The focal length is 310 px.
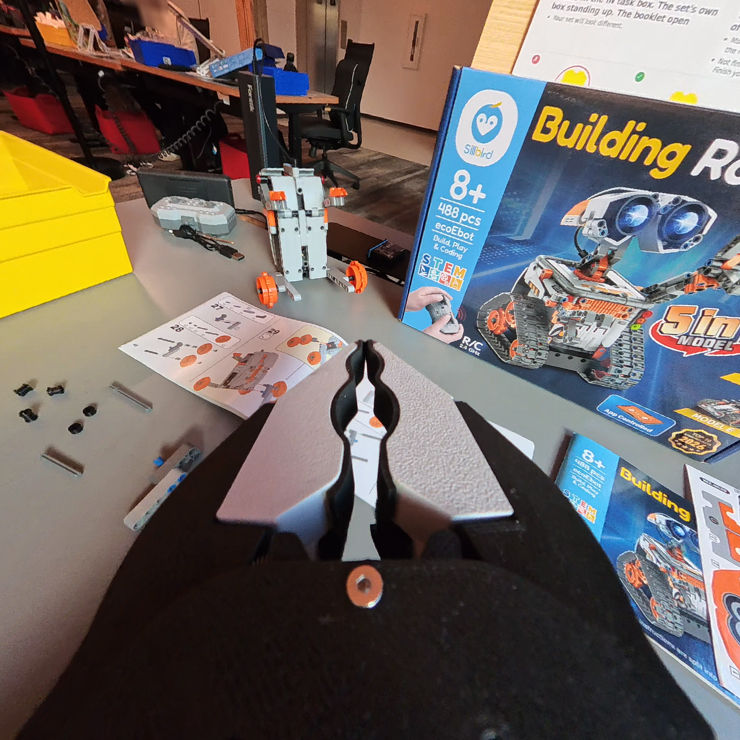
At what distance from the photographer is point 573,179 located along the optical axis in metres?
0.218

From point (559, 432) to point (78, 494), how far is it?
37.2 cm

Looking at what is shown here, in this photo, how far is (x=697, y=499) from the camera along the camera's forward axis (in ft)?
0.823

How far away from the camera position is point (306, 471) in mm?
74

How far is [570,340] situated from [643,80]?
0.223 meters

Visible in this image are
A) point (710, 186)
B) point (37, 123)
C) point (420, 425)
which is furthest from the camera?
point (37, 123)

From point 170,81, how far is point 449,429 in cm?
298.6

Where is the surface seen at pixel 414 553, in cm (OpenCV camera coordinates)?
(2.9, 11.8, 20.0)

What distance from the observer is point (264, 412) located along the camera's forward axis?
0.092 metres

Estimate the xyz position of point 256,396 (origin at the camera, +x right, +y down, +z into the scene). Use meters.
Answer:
(-0.091, 0.021, 0.250)

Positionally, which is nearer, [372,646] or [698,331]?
[372,646]

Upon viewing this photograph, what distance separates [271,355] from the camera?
28.9 cm

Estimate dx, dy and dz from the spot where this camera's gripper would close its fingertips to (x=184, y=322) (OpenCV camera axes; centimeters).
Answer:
(-19.2, -3.7, 17.1)

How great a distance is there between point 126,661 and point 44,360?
33.9 centimetres

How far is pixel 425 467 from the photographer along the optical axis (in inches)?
2.95

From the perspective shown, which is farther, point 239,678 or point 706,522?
point 706,522

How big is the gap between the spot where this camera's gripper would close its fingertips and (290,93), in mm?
2403

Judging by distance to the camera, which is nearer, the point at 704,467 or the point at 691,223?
the point at 691,223

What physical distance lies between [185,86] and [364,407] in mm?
2756

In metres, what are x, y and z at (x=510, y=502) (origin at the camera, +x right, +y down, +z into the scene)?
(0.030, 0.029, 0.067)

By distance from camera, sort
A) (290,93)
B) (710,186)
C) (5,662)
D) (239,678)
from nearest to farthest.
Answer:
(239,678) → (5,662) → (710,186) → (290,93)

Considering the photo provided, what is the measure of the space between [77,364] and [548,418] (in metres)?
0.430

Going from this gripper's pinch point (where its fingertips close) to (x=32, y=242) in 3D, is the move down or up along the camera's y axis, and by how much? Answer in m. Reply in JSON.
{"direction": "up", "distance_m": 0.104}

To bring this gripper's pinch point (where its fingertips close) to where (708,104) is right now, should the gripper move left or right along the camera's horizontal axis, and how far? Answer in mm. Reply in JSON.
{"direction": "right", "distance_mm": 274}

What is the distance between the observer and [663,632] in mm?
184

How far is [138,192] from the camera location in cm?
231.7

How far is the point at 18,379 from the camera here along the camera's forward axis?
0.252 m
